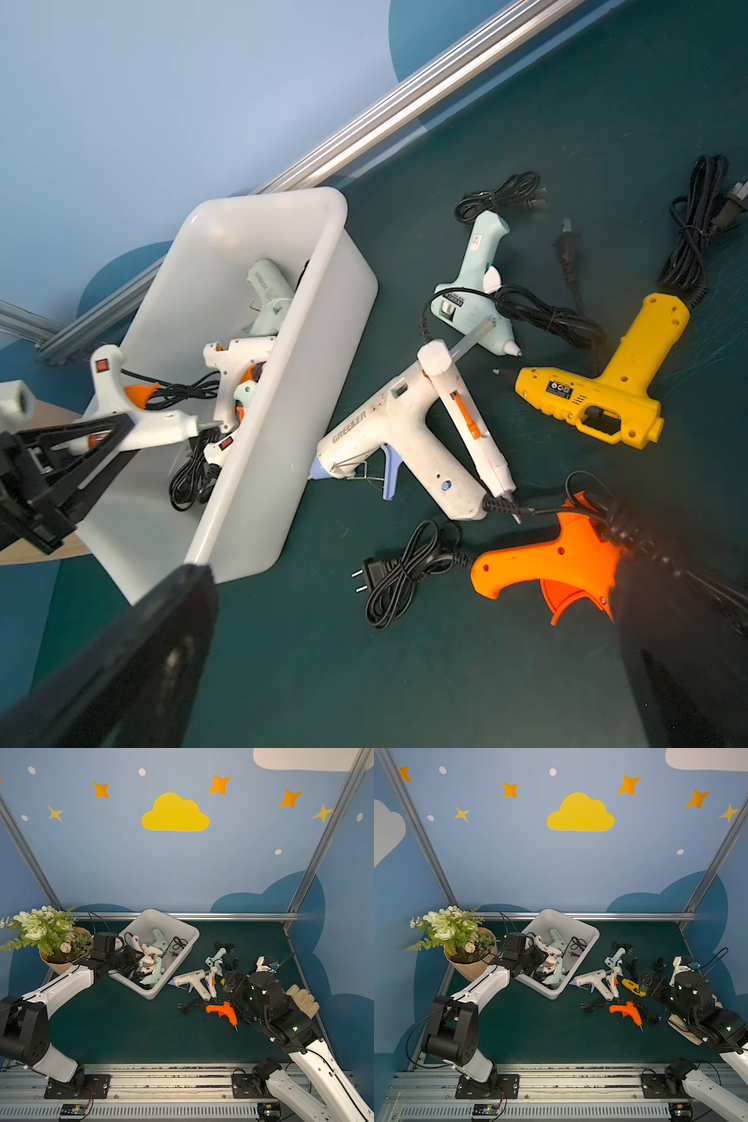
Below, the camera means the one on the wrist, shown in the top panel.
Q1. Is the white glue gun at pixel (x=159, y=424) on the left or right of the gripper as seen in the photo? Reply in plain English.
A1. The lateral correction needed for the white glue gun at pixel (x=159, y=424) is to the left.

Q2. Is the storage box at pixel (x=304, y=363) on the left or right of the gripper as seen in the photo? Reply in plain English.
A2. The lateral correction needed for the storage box at pixel (x=304, y=363) is to the left.

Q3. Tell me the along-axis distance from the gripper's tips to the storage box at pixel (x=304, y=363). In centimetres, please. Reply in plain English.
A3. To be level with the storage box at pixel (x=304, y=363), the gripper must still advance 30.5 cm.

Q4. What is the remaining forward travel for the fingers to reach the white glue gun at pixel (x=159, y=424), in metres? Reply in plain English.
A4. Along where the gripper points, the separation between its tips and the white glue gun at pixel (x=159, y=424) is 0.256 m.

